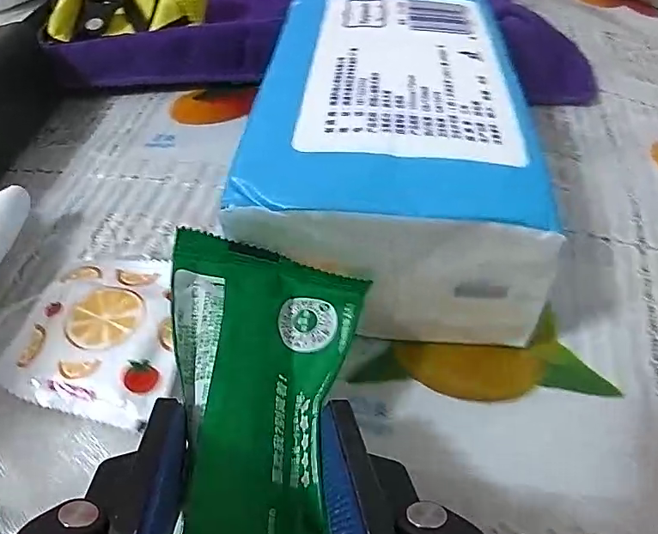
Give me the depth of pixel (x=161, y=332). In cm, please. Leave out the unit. 15.6
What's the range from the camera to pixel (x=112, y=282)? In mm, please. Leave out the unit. 172
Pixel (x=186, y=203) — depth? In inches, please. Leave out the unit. 8.5
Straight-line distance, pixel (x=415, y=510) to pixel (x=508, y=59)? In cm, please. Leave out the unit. 15.1
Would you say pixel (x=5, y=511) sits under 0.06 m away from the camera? No.
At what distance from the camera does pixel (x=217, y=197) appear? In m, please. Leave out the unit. 0.216
